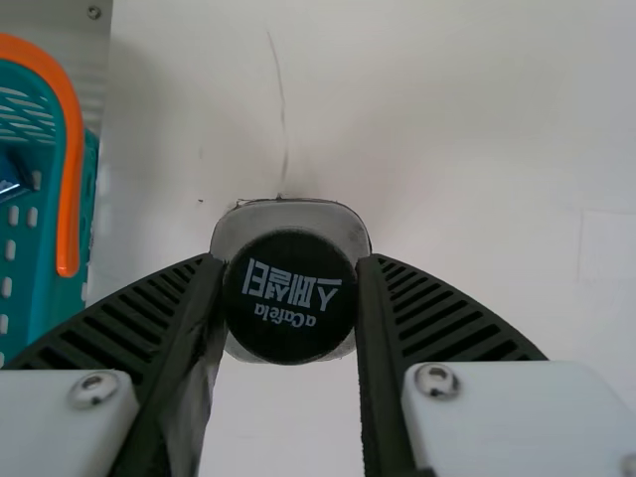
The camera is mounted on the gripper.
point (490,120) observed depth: 29 centimetres
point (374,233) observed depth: 28 centimetres
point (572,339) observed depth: 30 centimetres
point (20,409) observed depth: 6 centimetres
